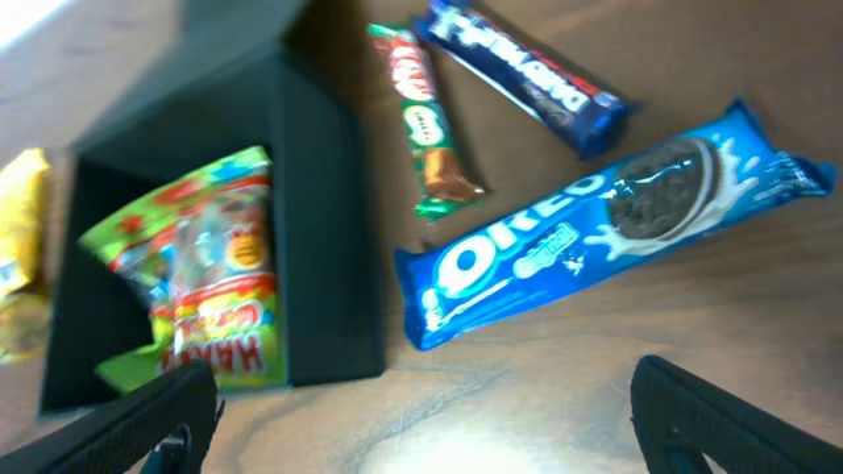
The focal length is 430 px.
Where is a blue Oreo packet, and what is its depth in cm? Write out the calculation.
Pixel: (709, 178)
Opposite edges: (404, 294), (776, 150)
Size in the image = sqrt((776 - 404)^2 + (294 - 150)^2) = 399 px
Actual size: about 16.5 cm
Distance = focal length * actual size / size in the image = 430 * 16.5 / 399 = 17.8 cm
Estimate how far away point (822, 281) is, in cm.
17.6
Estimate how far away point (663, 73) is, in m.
0.22
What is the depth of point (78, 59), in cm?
51.0
